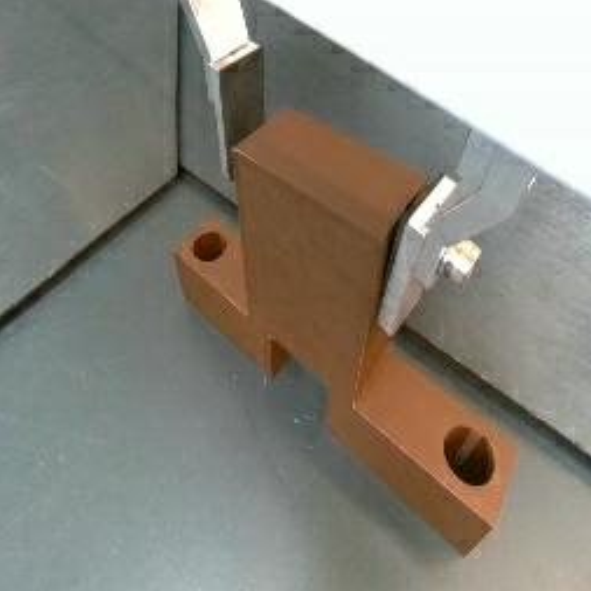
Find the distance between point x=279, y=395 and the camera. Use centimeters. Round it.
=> 19
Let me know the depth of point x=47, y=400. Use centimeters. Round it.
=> 19
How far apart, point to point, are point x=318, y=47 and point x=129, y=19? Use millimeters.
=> 144
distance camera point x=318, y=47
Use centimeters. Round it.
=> 23
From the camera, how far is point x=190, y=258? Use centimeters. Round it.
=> 20
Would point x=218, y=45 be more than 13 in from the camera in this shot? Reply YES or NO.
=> NO
